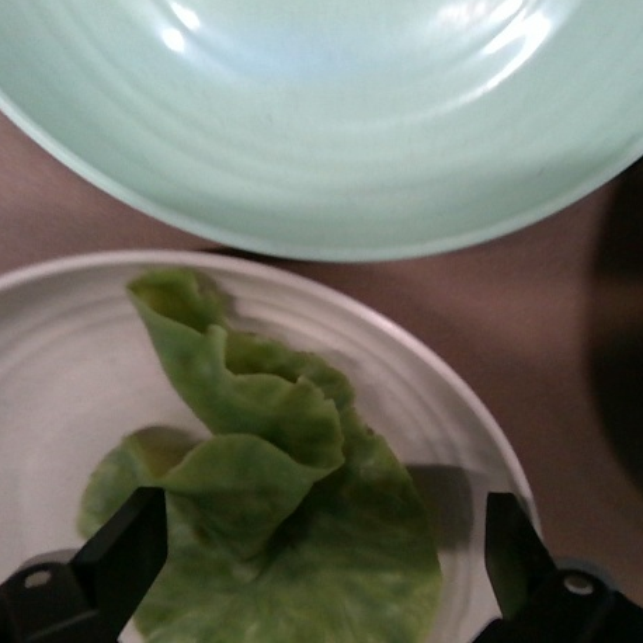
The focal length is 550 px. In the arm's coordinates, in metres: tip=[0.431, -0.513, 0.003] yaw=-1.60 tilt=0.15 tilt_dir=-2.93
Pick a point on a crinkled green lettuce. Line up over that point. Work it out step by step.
Crinkled green lettuce: pixel (280, 517)
Spot straight below the gripper: (326, 517)
Offset right in the picture ≈ -0.012 m
Offset up in the picture ≈ 0.011 m
Picture right, in the arm's axes = (cos(yaw), sin(yaw)) = (cos(-1.60), sin(-1.60)) = (-0.029, -1.000)
Picture up, in the arm's axes = (-sin(yaw), cos(yaw)) = (1.000, -0.029)
Move = offset right × picture right + offset up × picture up = -0.012 × (-0.029, -1.000) + 0.011 × (1.000, -0.029) = (0.011, 0.012) m
Goal = tip + move = (0.431, -0.513) + (0.011, 0.012) = (0.442, -0.501) m
Distance to move = √(0.011² + 0.012²) = 0.016 m
Lined up to begin with (within 0.02 m)? 0.016 < 0.02, so yes
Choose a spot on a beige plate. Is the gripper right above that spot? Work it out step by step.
Beige plate: pixel (448, 398)
Spot straight below the gripper: (326, 517)
Offset right in the picture ≈ 0.033 m
Offset up in the picture ≈ 0.044 m
Picture right, in the arm's axes = (cos(yaw), sin(yaw)) = (cos(-1.60), sin(-1.60)) = (-0.029, -1.000)
Picture up, in the arm's axes = (-sin(yaw), cos(yaw)) = (1.000, -0.029)
Move = offset right × picture right + offset up × picture up = 0.033 × (-0.029, -1.000) + 0.044 × (1.000, -0.029) = (0.043, -0.034) m
Goal = tip + move = (0.431, -0.513) + (0.043, -0.034) = (0.474, -0.547) m
Distance to move = √(0.043² + (-0.034)²) = 0.055 m
Lined up (within 0.02 m)? 0.055 ≥ 0.02, so no
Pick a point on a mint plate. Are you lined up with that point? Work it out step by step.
Mint plate: pixel (357, 94)
Spot straight below the gripper: (326, 517)
Offset right in the picture ≈ 0.012 m
Offset up in the picture ≈ 0.119 m
Picture right, in the arm's axes = (cos(yaw), sin(yaw)) = (cos(-1.60), sin(-1.60)) = (-0.029, -1.000)
Picture up, in the arm's axes = (-sin(yaw), cos(yaw)) = (1.000, -0.029)
Move = offset right × picture right + offset up × picture up = 0.012 × (-0.029, -1.000) + 0.119 × (1.000, -0.029) = (0.119, -0.015) m
Goal = tip + move = (0.431, -0.513) + (0.119, -0.015) = (0.550, -0.528) m
Distance to move = √(0.119² + (-0.015)²) = 0.120 m
Lined up (within 0.02 m)? 0.120 ≥ 0.02, so no
